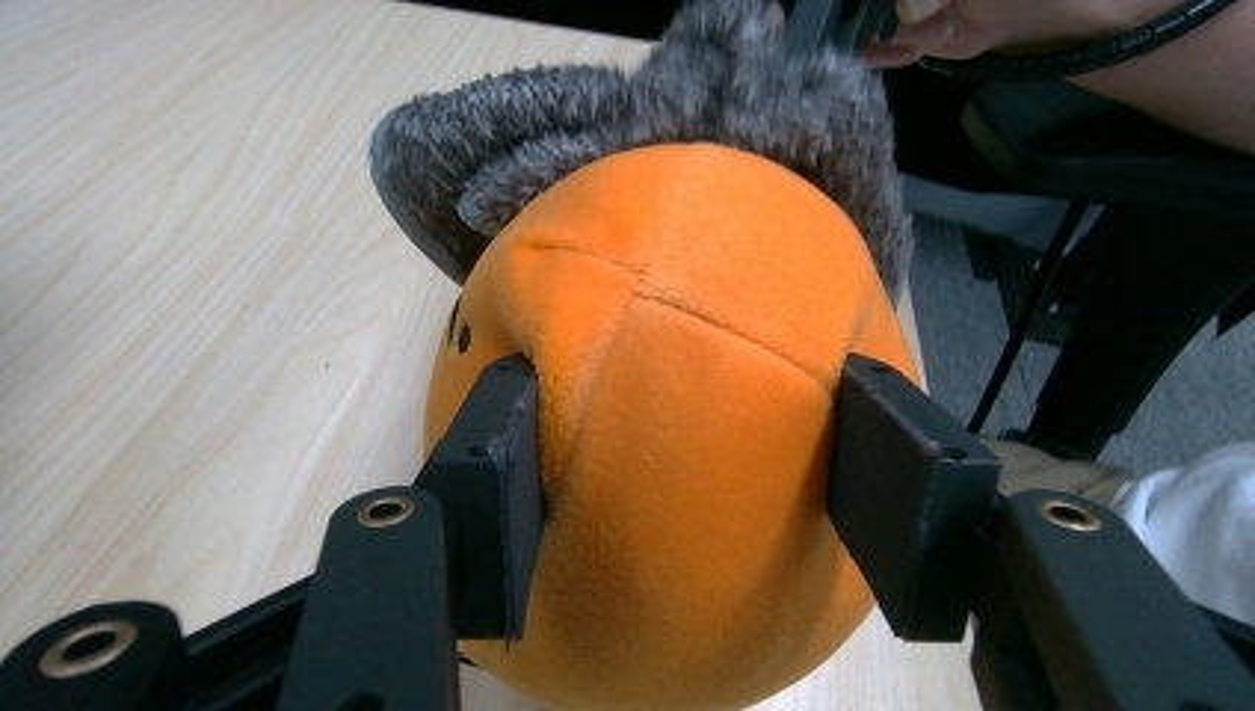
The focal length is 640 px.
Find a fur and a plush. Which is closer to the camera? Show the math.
Fur: pixel (652, 119), depth: about 12.6 cm
Plush: pixel (682, 431), depth: about 8.9 cm
Comparison: 8.9 < 12.6
Answer: plush
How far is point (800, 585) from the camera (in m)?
0.10
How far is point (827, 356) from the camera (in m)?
0.09
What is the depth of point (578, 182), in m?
0.10
